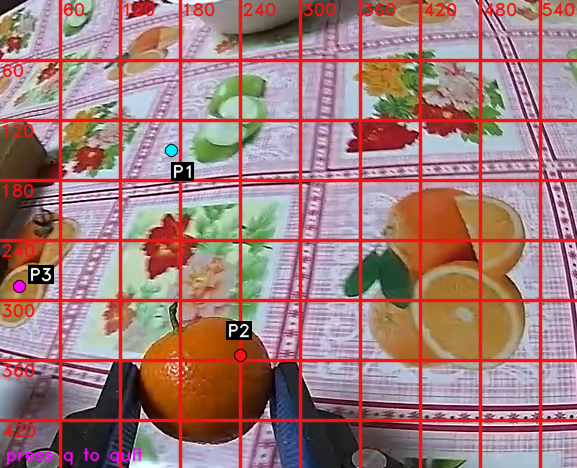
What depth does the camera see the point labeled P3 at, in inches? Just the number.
9.9
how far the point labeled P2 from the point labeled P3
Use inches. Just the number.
8.1
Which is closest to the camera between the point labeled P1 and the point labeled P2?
point labeled P2
